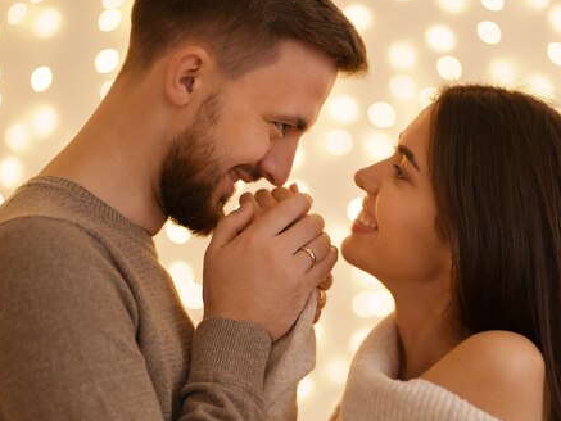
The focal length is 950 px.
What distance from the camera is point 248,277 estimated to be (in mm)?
1196

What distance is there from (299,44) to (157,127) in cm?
23

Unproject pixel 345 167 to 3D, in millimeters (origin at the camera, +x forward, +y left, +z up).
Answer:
(1647, -114, 74)

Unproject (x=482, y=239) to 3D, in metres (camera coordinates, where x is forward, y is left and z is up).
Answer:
(1.27, -0.27, -0.04)

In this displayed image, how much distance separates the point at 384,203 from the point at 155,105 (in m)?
0.35

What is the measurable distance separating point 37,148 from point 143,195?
1.46 feet

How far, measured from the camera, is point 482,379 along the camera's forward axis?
1143mm

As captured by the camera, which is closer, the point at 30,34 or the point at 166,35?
the point at 166,35

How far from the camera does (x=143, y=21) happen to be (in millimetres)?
1312

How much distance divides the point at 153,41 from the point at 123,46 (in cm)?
35

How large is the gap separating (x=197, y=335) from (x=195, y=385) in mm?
78

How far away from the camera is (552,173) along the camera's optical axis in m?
1.28

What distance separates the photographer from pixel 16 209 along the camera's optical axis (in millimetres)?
1091

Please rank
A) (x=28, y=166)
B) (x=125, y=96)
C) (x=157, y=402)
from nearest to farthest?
(x=157, y=402)
(x=125, y=96)
(x=28, y=166)

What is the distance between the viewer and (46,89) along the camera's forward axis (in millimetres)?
1596

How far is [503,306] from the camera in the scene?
127 cm

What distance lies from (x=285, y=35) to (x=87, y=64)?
1.48 ft

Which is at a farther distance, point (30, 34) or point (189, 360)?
point (30, 34)

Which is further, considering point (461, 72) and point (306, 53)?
point (461, 72)

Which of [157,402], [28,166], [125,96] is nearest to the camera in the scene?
[157,402]

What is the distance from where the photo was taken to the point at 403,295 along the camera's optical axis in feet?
4.54

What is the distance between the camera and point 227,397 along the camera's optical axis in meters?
1.08

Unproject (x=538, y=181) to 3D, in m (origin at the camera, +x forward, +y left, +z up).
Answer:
(1.28, -0.35, 0.04)
